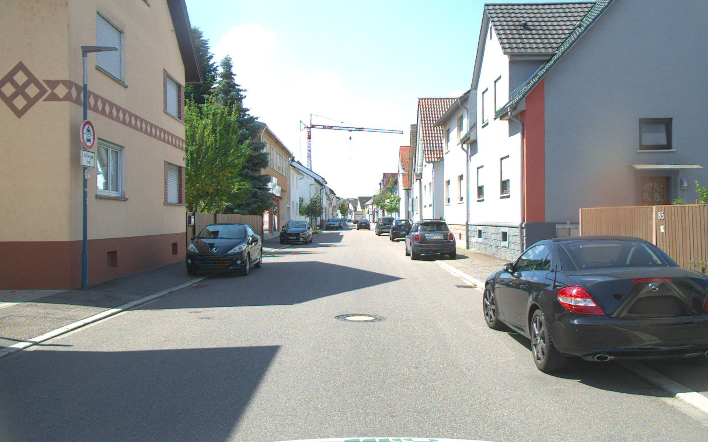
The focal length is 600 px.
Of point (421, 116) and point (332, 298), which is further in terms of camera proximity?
point (421, 116)

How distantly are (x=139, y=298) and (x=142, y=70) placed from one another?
764cm

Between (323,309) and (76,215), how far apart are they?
6105 mm

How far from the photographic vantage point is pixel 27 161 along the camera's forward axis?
1218 cm

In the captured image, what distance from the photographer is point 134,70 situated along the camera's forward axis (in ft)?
52.9

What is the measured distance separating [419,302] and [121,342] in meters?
5.35

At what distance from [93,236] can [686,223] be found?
39.4ft

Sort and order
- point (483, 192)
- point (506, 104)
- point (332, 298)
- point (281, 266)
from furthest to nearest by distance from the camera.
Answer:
point (483, 192)
point (506, 104)
point (281, 266)
point (332, 298)

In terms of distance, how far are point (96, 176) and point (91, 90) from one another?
184 centimetres

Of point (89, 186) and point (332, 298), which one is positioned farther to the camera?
point (89, 186)

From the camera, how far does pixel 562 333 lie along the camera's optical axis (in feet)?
18.5

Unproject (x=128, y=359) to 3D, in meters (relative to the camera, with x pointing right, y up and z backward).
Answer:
(-2.59, -1.52, -6.69)

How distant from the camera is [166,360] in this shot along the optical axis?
6.51 meters

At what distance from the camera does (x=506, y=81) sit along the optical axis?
21.2 metres

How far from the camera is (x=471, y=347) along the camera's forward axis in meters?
7.17

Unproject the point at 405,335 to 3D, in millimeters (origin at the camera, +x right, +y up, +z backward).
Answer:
(597, -1469, -7782)

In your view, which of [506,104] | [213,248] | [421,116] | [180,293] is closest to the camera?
[180,293]

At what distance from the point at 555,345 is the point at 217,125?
23.8 metres

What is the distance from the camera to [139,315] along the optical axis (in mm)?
9902

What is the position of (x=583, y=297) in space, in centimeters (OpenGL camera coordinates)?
(208, -71, -554)

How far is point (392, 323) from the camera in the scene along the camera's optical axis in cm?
876

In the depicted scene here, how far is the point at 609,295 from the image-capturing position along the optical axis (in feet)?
17.9

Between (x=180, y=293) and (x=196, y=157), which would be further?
(x=196, y=157)
